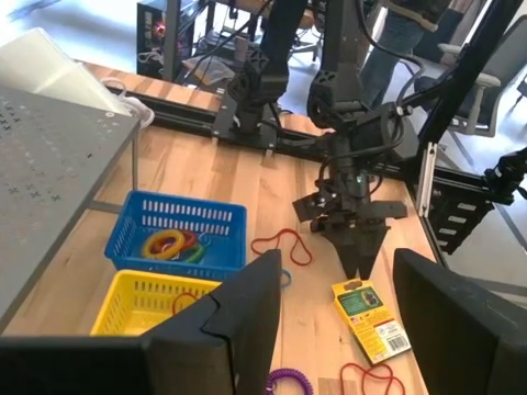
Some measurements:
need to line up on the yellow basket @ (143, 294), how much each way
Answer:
19.2 cm to the left / 17.2 cm down
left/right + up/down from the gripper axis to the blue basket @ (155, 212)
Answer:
22.0 cm to the left / 12.2 cm down
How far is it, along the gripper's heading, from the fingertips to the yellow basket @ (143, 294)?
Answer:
23.0 cm
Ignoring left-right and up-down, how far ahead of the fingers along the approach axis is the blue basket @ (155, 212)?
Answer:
34.7 cm
